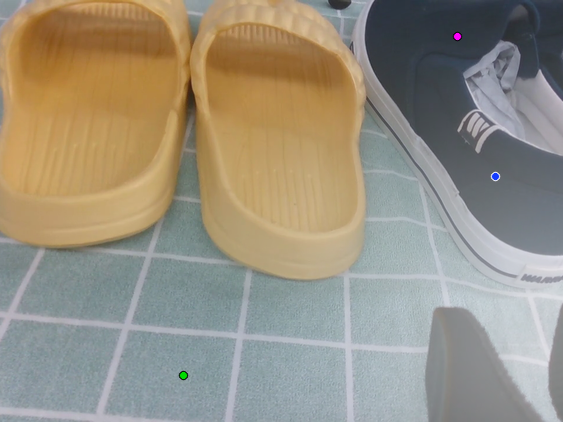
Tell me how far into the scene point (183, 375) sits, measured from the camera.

0.253 metres.

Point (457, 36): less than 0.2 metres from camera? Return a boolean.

False

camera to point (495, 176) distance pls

0.284 metres.

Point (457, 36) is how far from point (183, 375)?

0.248 metres.

